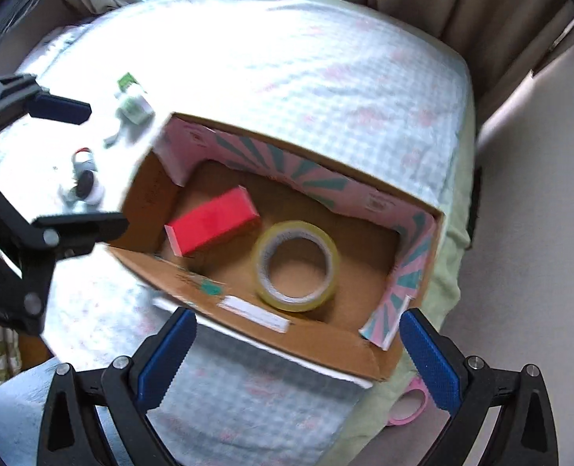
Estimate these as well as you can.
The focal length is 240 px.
1. What is the depth value of the yellow tape roll at <295, 266>? Reply in plain English.
I'd estimate 29.6 centimetres.
2. Depth of the open cardboard box at <327, 346> from the viewer? Reply in plain English.
20.5 centimetres.
3. Depth of the red rectangular box at <213, 218> from the viewer? Reply in plain English.
Roughly 26.9 centimetres.
4. How far is the green cream jar at <135, 104> from where the picture was taken? Reply in plain English.
I'd estimate 30.2 centimetres.
